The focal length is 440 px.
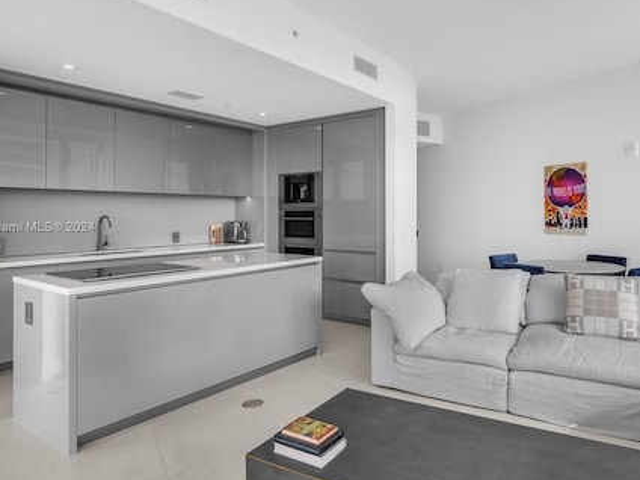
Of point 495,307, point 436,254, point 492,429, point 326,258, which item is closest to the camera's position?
point 492,429

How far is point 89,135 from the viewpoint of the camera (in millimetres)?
4776

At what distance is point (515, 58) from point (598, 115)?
1575 mm

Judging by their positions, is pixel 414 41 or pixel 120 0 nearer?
pixel 120 0

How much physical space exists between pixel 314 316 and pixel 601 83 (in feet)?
15.0

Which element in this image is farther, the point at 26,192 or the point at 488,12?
the point at 26,192

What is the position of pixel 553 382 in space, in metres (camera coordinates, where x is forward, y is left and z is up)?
(2.54, -1.43, -0.88)

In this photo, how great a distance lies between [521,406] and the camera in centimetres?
267

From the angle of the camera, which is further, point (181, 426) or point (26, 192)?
point (26, 192)

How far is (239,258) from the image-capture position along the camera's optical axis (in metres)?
4.03

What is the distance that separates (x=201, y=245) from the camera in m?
6.10

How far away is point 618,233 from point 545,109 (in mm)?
1924

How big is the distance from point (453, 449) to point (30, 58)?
4.00 metres

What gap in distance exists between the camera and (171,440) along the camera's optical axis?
109 inches

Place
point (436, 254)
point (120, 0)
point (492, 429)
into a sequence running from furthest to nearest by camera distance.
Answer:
1. point (436, 254)
2. point (120, 0)
3. point (492, 429)

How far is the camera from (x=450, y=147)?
269 inches

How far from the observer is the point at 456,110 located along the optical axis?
6705mm

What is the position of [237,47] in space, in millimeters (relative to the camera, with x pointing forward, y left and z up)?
(3226, 563, 1377)

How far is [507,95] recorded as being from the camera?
5937 mm

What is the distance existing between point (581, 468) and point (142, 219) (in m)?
5.21

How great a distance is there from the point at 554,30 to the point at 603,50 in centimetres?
98

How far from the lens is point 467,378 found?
286 cm

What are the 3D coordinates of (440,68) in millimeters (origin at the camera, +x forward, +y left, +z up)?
(4861, -1394, 1975)
